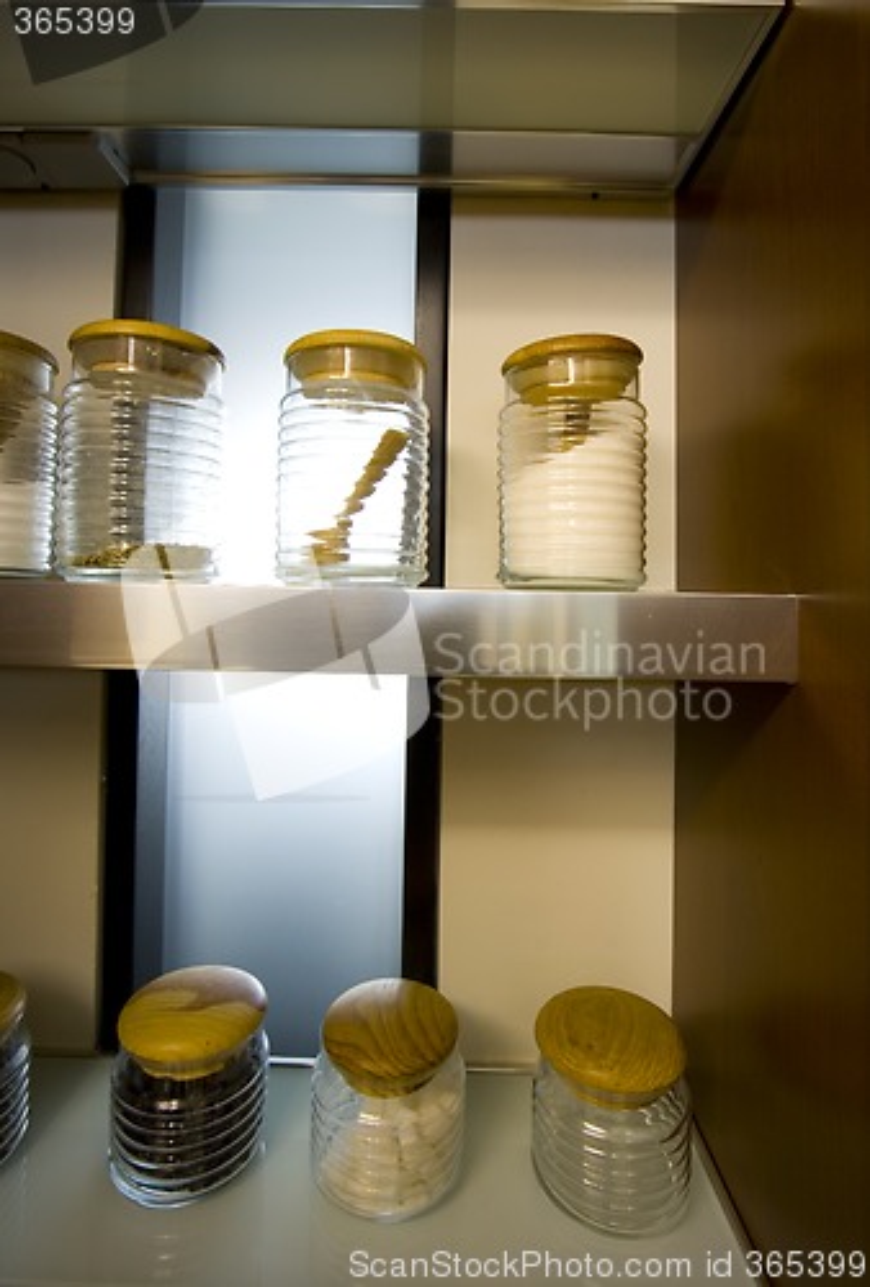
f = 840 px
How far does the glass jar with white contents @ (572, 464) sit from the jar on lower shelf @ (611, 1110), in cm? Leave out the unit.
36.2
How much jaw opening does the glass jar @ (140, 454) require, in cm? Leave out the unit.
9.4
To grasp the jar on lower shelf @ (611, 1110), what opening width is needed, in cm? Leave out the unit.
8.9
I want to know how far the jar on lower shelf @ (611, 1110) is from the camera. (Unit: cm) Leave out the unit.
47.2
